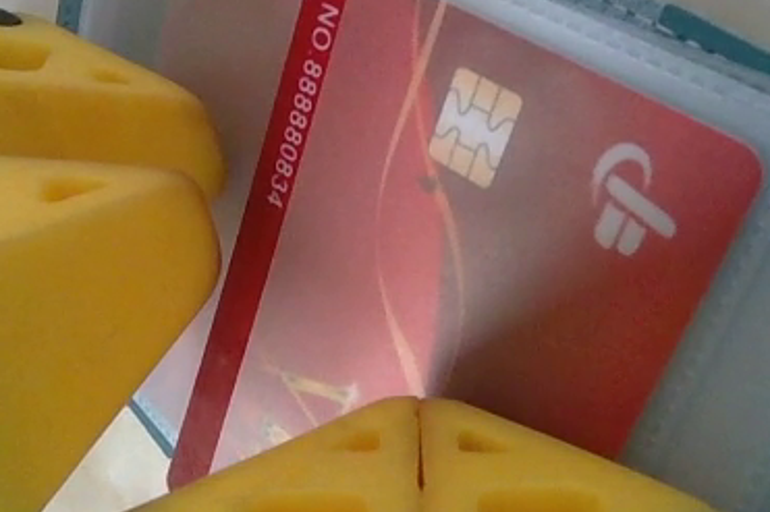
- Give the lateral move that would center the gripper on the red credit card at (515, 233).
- 1.0 cm to the right
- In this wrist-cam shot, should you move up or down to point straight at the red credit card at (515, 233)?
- up
